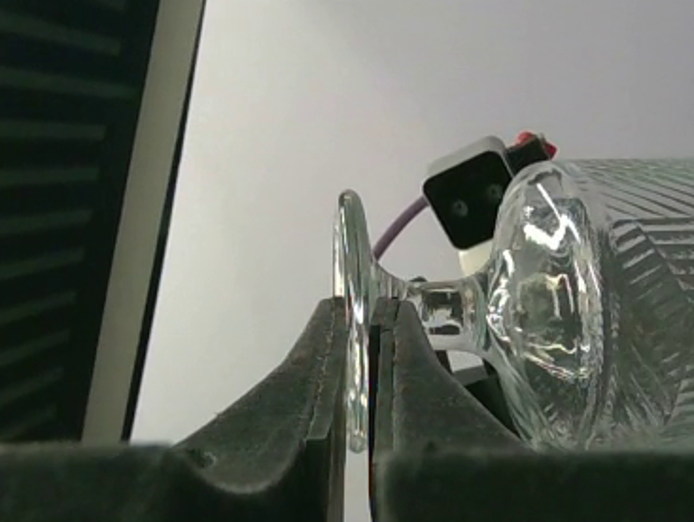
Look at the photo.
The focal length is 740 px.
### What's the distance to the point at (454,104) from the camera position? Reply in plain English.
The depth of the point at (454,104) is 0.755 metres.

### If I'm looking through this camera, how far away is the point at (224,61)? Reply in plain English.
From the viewpoint of this photo, the point at (224,61) is 0.821 metres away.

### How far is the point at (246,430) from me, looking through this camera? Reply in plain English.
The estimated depth of the point at (246,430) from the camera is 0.085 metres.

### Say which is nearer to the lens: the point at (260,61) or the point at (468,407). Reply in plain English.
Of the point at (260,61) and the point at (468,407), nearest the camera position is the point at (468,407).

